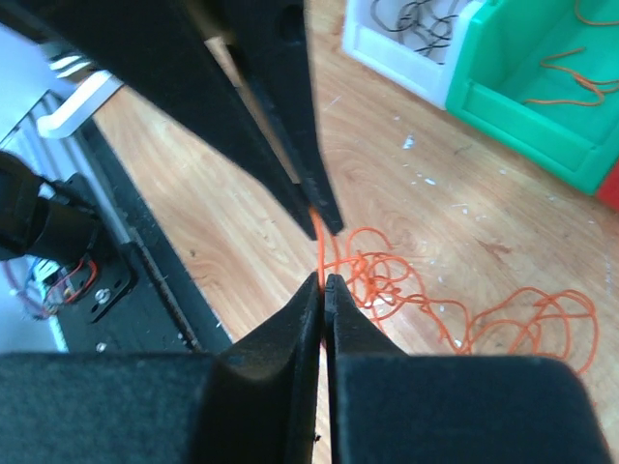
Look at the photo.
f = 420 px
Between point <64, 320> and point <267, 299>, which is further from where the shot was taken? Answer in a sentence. In terms of distance to the camera, between point <267, 299> and point <64, 320> the larger belongs to point <64, 320>.
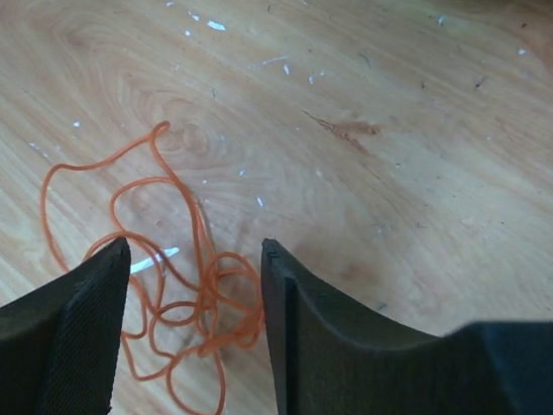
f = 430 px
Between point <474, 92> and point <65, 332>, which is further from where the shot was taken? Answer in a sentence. In terms of distance to the camera, between point <65, 332> and point <474, 92> the larger belongs to point <474, 92>.
